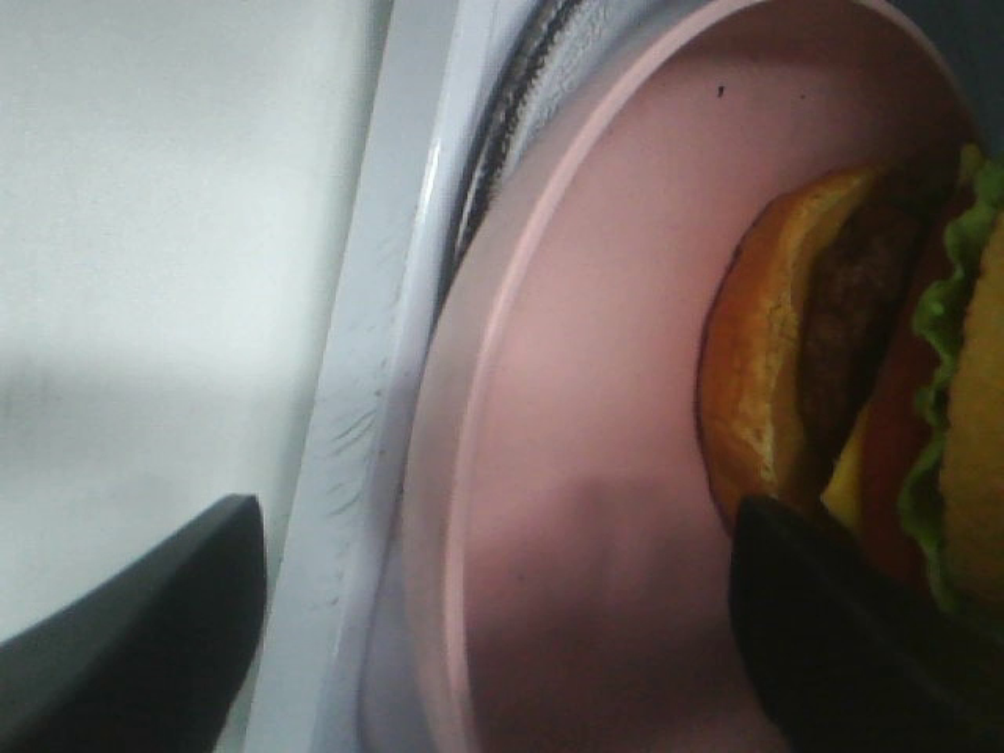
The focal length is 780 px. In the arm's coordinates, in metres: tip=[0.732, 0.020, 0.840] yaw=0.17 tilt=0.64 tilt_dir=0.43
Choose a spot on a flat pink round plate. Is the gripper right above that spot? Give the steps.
Flat pink round plate: pixel (581, 441)
Where the gripper would land: (387, 477)
Gap right in the picture ≈ 0.046 m
Gap up in the picture ≈ -0.002 m
Picture right, in the arm's axes = (cos(yaw), sin(yaw)) = (cos(0.17), sin(0.17)) = (0.986, 0.169)
Picture up, in the arm's axes = (-sin(yaw), cos(yaw)) = (-0.169, 0.986)
Move = gap right · picture right + gap up · picture up = 0.046 · (0.986, 0.169) + (-0.002) · (-0.169, 0.986) = (0.046, 0.006) m
Goal = tip + move = (0.732, 0.020) + (0.046, 0.006) = (0.778, 0.026) m
Length of the move = √(0.046² + 0.006²) = 0.046 m
Lined up (within 0.02 m)? 0.046 ≥ 0.02, so no
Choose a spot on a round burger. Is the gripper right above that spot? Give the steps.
Round burger: pixel (832, 347)
Where the gripper would land: (387, 477)
Gap right in the picture ≈ 0.085 m
Gap up in the picture ≈ 0.021 m
Picture right, in the arm's axes = (cos(yaw), sin(yaw)) = (cos(0.17), sin(0.17)) = (0.986, 0.169)
Picture up, in the arm's axes = (-sin(yaw), cos(yaw)) = (-0.169, 0.986)
Move = gap right · picture right + gap up · picture up = 0.085 · (0.986, 0.169) + 0.021 · (-0.169, 0.986) = (0.080, 0.035) m
Goal = tip + move = (0.732, 0.020) + (0.080, 0.035) = (0.812, 0.055) m
Length of the move = √(0.080² + 0.035²) = 0.087 m
Lined up (within 0.02 m)? 0.087 ≥ 0.02, so no
